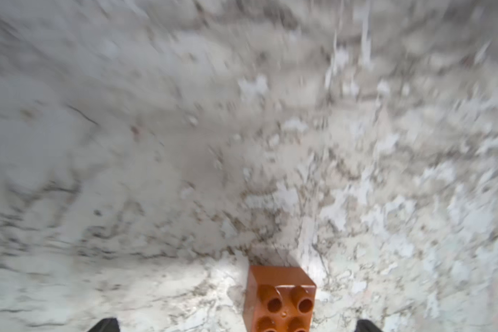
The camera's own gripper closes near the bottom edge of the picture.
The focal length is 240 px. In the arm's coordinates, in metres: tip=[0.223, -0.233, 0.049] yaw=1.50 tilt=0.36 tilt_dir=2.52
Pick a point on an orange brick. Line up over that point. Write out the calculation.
Orange brick: pixel (281, 290)
Going straight down, the gripper lands at: (216, 275)
Gap right in the picture ~ 0.029 m
Gap up in the picture ~ 0.001 m
Picture right, in the arm's axes = (cos(yaw), sin(yaw)) = (cos(1.50), sin(1.50)) = (0.071, 0.997)
Picture up, in the arm's axes = (-sin(yaw), cos(yaw)) = (-0.997, 0.071)
Move = gap right * picture right + gap up * picture up = 0.029 * (0.071, 0.997) + 0.001 * (-0.997, 0.071) = (0.001, 0.029) m
Goal = tip + move = (0.223, -0.233) + (0.001, 0.029) = (0.224, -0.204) m
Distance to move = sqrt(0.001**2 + 0.029**2) = 0.029 m
Lined up before moving (within 0.02 m)? 0.029 >= 0.02, so no
